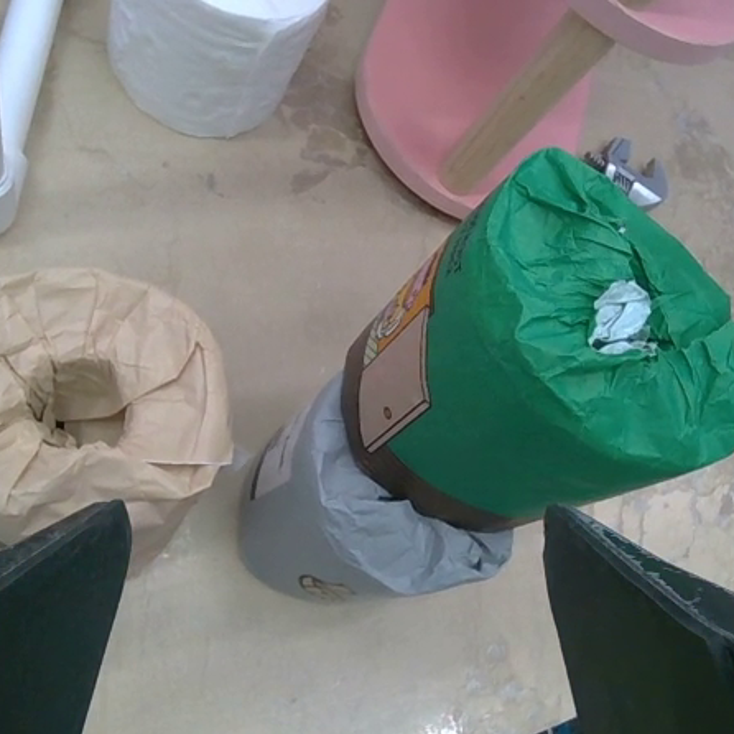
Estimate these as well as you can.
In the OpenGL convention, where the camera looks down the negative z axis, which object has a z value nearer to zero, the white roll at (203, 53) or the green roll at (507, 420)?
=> The green roll.
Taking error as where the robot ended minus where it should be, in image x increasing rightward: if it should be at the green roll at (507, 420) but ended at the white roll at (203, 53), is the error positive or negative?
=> Negative.
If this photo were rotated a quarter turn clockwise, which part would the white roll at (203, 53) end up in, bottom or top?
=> Top.
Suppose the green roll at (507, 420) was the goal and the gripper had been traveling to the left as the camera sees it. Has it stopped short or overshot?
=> Overshot.
